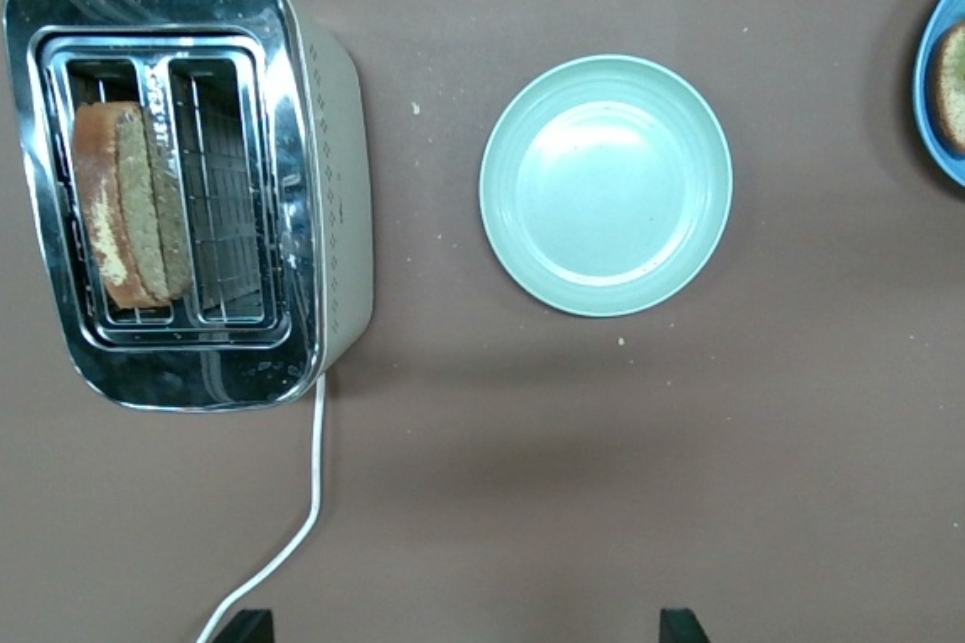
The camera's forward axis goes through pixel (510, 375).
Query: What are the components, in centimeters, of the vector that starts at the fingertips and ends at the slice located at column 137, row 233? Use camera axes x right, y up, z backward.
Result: (-17.6, 13.4, -16.0)
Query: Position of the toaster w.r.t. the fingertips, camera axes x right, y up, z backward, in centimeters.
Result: (-12.7, 21.2, -17.5)
